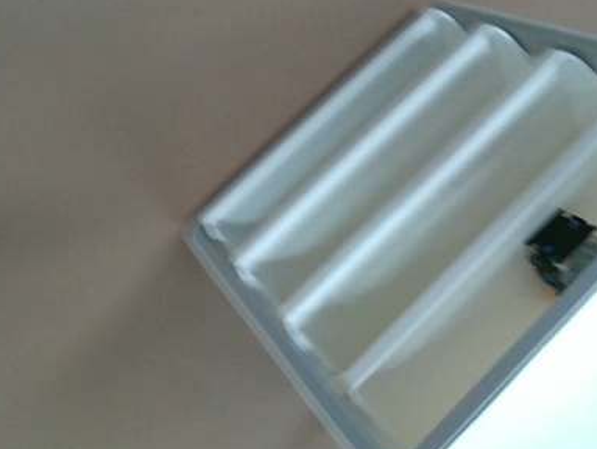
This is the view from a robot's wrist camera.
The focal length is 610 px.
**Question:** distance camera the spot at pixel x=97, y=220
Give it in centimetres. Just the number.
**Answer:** 44.9

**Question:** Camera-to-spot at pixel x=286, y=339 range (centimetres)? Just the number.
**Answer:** 35.7

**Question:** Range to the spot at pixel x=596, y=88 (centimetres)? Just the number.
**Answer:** 37.0

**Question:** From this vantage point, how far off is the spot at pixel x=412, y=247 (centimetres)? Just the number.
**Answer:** 37.9

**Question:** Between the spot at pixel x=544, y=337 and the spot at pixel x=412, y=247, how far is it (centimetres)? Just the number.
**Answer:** 12.7

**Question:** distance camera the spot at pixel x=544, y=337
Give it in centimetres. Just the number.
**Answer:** 26.5

